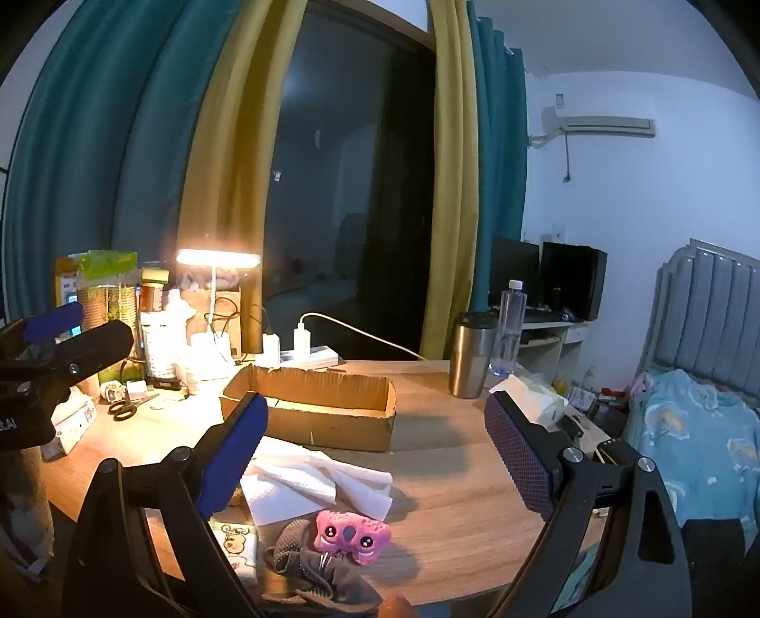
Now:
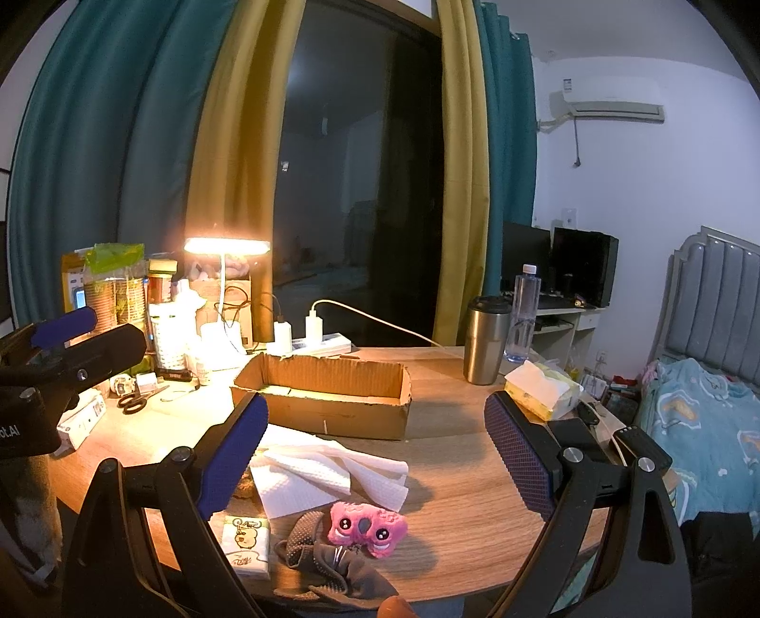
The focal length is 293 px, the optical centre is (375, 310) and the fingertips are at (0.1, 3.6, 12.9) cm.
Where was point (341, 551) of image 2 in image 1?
[327, 558]
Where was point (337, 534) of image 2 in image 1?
[322, 541]
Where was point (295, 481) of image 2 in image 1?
[282, 490]
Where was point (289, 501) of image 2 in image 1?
[276, 509]
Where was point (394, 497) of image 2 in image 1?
[379, 507]
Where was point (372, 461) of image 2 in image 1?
[357, 472]
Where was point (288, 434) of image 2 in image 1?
[275, 444]
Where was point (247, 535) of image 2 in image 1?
[236, 541]
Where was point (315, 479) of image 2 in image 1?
[302, 489]
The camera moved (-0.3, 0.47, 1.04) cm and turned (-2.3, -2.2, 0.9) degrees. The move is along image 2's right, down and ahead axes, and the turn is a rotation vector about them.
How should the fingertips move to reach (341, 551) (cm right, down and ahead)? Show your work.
Same point in image 1: (327, 558)
Lens distortion: too large to triangulate
Depth by eye ≈ 19.1 cm
Right of the camera ≈ -2.9 cm
Down from the camera ≈ 21.1 cm
From the fingertips = (right, down, depth) - fingertips = (-2.9, 21.1, 19.1) - (0.1, 3.6, 12.9) = (-3.0, 17.5, 6.2) cm
If I closed now, would that point be between the fingertips? no
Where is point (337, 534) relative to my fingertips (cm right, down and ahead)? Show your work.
Same point in image 1: (322, 541)
Lens distortion: too large to triangulate
Depth by eye ≈ 21.5 cm
Right of the camera ≈ -3.6 cm
Down from the camera ≈ 21.1 cm
From the fingertips = (right, down, depth) - fingertips = (-3.6, 21.1, 21.5) - (0.1, 3.6, 12.9) = (-3.7, 17.5, 8.6) cm
If I closed now, would that point be between the fingertips? no
